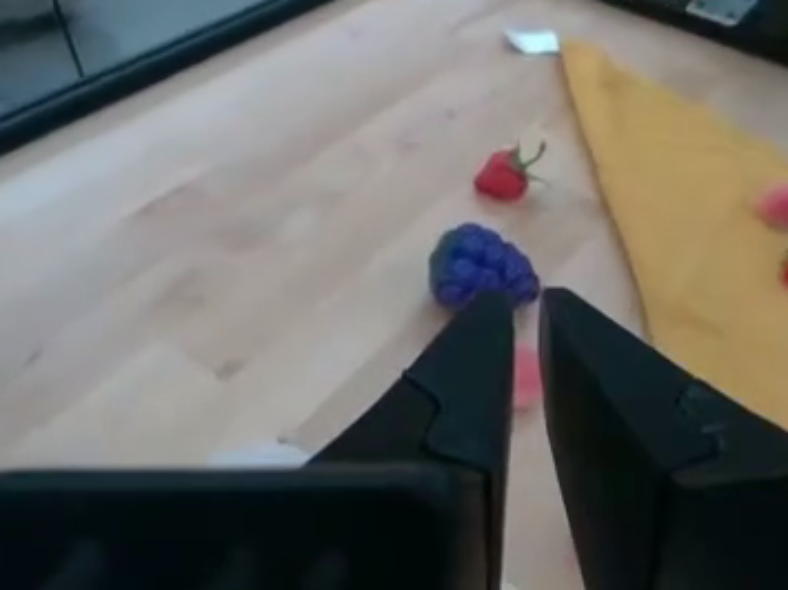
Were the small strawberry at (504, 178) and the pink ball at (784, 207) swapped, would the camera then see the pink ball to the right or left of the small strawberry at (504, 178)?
left
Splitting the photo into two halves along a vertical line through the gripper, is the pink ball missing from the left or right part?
left
